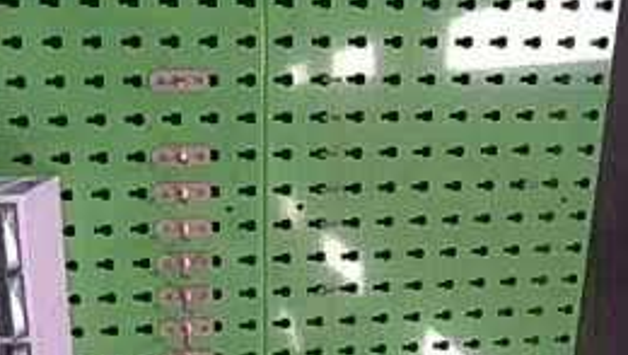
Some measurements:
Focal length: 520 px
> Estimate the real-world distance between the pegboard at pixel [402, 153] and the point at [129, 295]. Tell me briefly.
Around 43.6 centimetres.
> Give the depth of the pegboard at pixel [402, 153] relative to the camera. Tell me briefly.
76.4 centimetres from the camera.
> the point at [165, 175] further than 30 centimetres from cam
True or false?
True.
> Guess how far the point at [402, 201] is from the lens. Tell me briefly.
Looks like 77.5 centimetres.
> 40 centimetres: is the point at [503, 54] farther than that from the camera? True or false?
True.
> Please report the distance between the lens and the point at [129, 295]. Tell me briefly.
Looks like 70.5 centimetres.
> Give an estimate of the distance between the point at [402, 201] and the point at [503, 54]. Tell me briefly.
Estimated: 24.5 centimetres.
